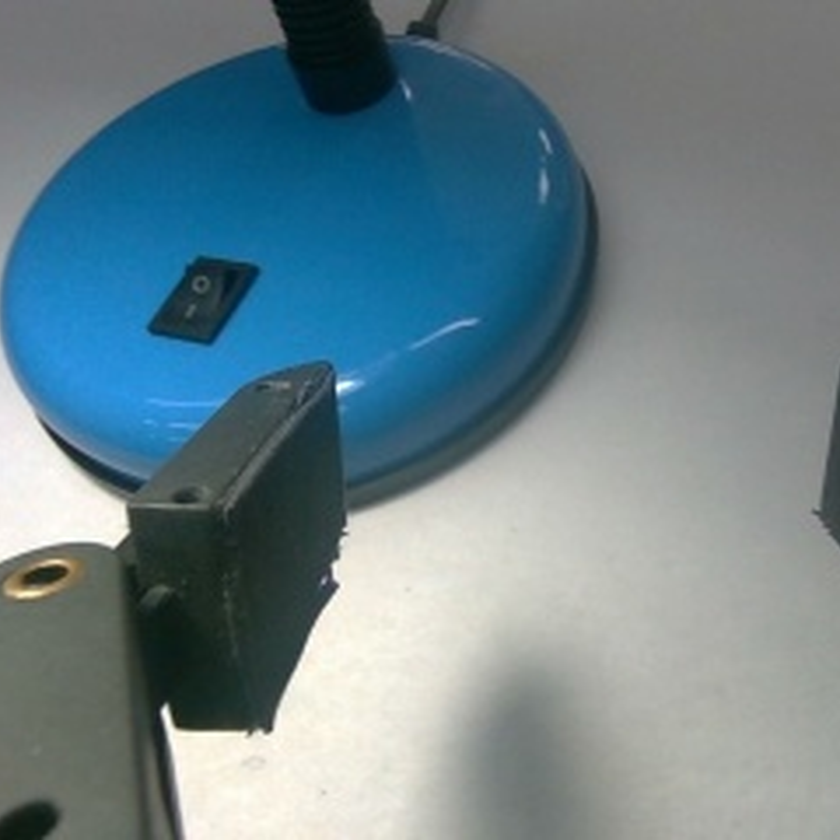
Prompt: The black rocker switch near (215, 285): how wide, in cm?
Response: 2.0 cm

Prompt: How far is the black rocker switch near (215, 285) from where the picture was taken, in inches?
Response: 6.2 in

